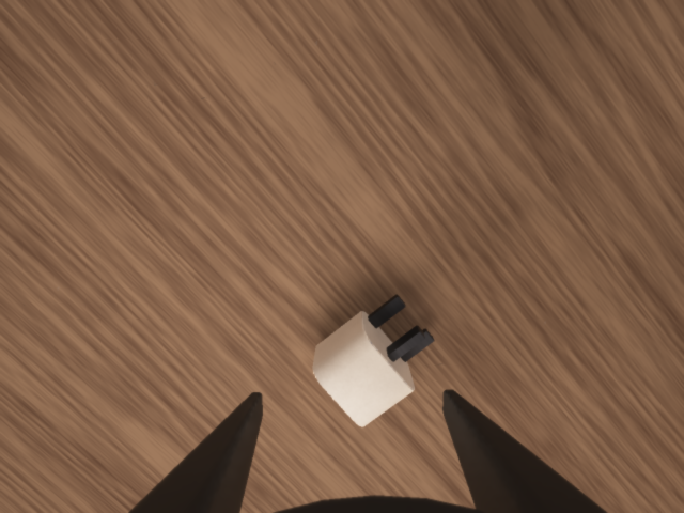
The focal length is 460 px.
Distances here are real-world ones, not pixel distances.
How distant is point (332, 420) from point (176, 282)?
105 millimetres

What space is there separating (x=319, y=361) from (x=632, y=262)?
0.154 meters

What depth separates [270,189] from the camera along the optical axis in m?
0.212

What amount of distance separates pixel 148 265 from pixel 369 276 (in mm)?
106

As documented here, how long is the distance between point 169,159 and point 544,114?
0.551ft

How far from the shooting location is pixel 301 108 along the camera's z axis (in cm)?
20.3

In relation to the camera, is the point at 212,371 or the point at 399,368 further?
the point at 212,371

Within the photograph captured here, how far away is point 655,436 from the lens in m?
0.239

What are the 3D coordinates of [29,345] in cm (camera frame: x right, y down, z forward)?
(-15.6, 4.5, 23.1)

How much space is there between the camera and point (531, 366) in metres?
0.230

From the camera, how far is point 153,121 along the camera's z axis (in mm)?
205

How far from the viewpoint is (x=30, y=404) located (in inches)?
9.38

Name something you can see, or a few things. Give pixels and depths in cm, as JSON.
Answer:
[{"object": "charger", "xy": [369, 363], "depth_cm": 19.3}]

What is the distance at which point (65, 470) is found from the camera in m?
0.247

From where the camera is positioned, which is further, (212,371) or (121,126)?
(212,371)

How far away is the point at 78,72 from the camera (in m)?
0.201

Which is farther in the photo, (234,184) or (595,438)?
(595,438)

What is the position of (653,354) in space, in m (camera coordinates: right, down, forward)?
(0.154, 0.048, 0.228)
